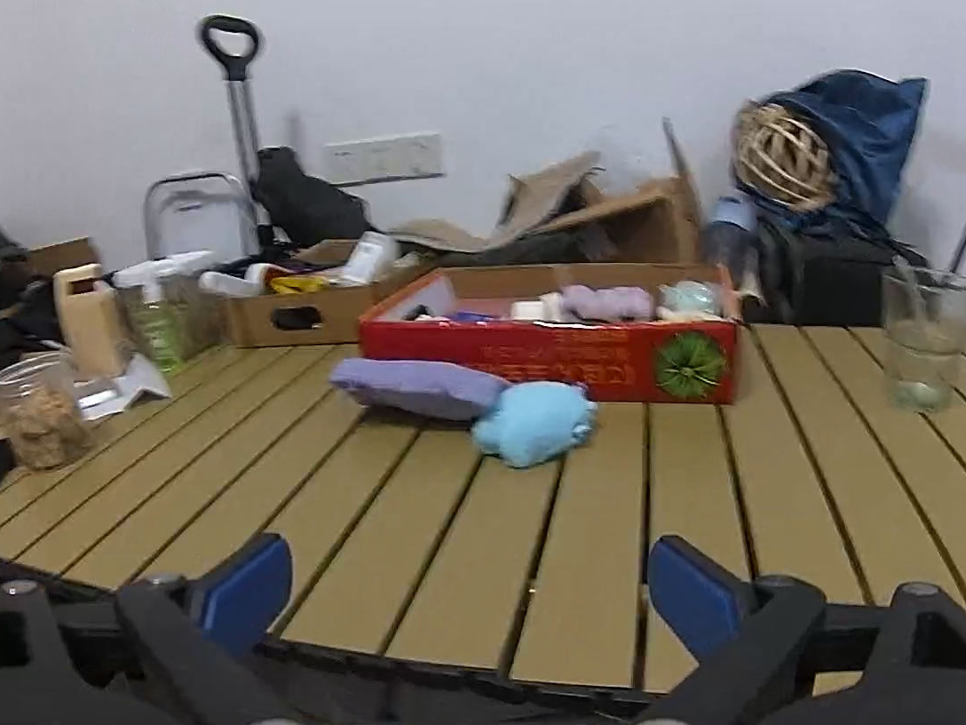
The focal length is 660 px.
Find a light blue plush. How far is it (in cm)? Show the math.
Location: (533, 422)
Edge pixels: (479, 447), (585, 396)
Apparent size = √((585 − 479)² + (447 − 396)²) = 118 px
Real size ≈ 8.6 cm
Depth = focal length × real size / apparent size = 660 × 8.6 / 118 = 48.1 cm
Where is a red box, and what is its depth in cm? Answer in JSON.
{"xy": [666, 362], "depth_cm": 50.8}
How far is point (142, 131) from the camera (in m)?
1.38
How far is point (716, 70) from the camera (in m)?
1.09
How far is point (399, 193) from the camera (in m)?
1.32
